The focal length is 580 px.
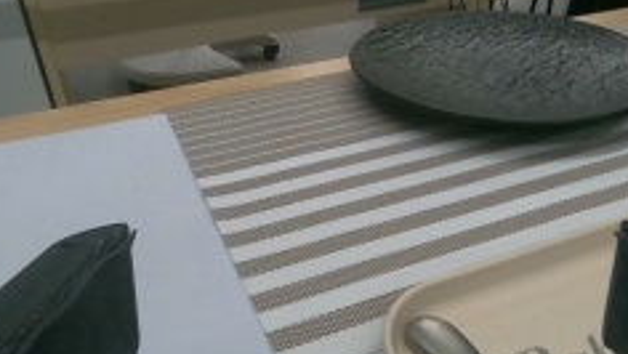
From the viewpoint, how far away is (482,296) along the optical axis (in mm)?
227

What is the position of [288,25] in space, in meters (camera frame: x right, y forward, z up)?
(-0.067, 1.531, 0.391)

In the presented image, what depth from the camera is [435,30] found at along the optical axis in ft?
1.534

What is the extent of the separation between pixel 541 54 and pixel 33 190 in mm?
357

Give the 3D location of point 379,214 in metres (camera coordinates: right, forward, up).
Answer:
(0.032, 0.283, -0.019)

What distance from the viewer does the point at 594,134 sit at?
346mm

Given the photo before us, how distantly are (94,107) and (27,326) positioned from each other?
423 millimetres

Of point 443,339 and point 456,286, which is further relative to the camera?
point 456,286

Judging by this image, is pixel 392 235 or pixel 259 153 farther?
pixel 259 153

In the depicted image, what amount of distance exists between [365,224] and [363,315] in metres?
0.061

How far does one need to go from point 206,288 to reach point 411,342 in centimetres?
8.9

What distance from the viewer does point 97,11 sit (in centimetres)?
131.9

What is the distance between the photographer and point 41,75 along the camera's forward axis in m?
1.306

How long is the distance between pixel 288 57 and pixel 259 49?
13.7 centimetres

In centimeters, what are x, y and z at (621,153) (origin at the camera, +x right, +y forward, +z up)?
(17.3, 32.7, 1.3)

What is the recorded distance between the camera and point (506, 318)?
217mm

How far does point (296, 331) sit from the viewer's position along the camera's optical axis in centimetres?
21.8

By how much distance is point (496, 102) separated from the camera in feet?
1.204

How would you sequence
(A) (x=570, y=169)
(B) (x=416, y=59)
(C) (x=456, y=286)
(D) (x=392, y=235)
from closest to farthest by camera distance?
1. (C) (x=456, y=286)
2. (D) (x=392, y=235)
3. (A) (x=570, y=169)
4. (B) (x=416, y=59)

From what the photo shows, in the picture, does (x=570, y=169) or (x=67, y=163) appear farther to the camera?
(x=67, y=163)

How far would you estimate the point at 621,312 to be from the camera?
0.312ft

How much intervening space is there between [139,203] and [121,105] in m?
0.185

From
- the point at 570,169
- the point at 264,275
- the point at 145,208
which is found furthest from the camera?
the point at 570,169
